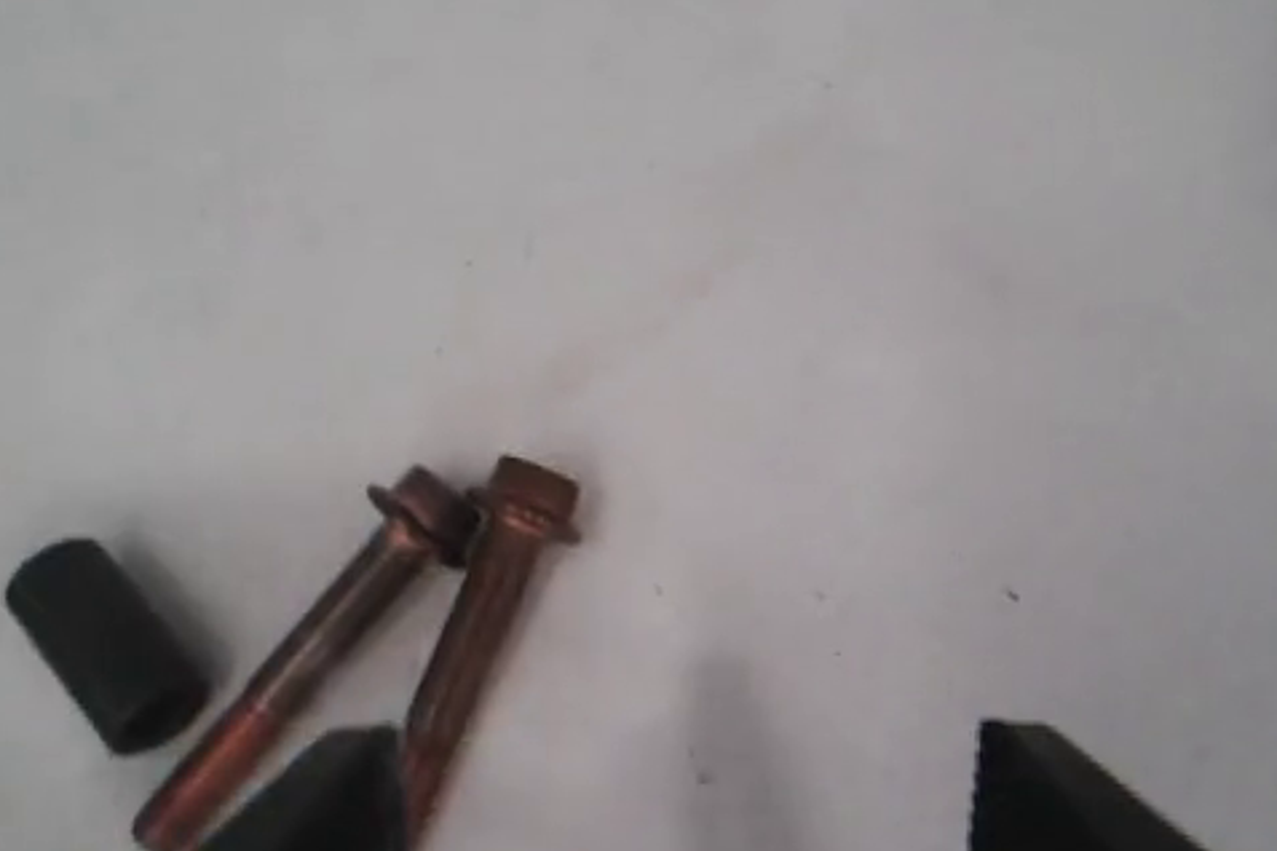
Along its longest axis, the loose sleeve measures 0.036 m.
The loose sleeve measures 0.017 m across.
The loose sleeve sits 0.199 m from the camera.
